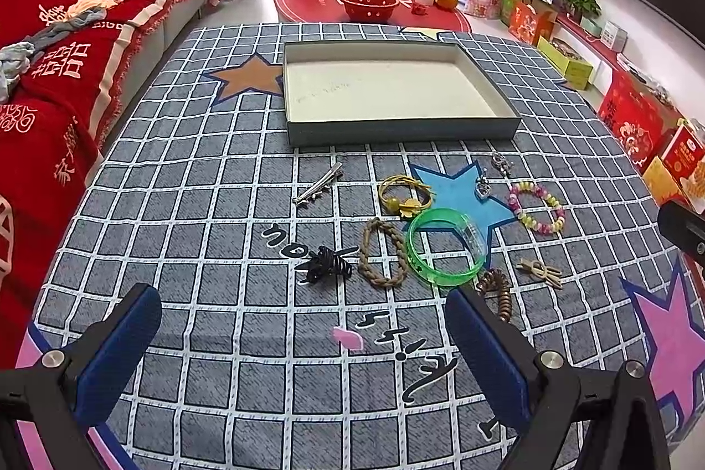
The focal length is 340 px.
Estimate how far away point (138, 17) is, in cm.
114.8
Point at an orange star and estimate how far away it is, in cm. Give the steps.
Location: (257, 75)
Edges: (218, 81), (281, 73)
Apparent size = √((281 − 218)² + (81 − 73)²) = 64 px
Physical size ≈ 9.5 cm
Distance from the camera = focal length × physical size ÷ apparent size = 340 × 9.5 ÷ 64 = 50.5 cm
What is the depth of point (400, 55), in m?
0.501
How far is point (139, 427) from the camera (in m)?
0.180
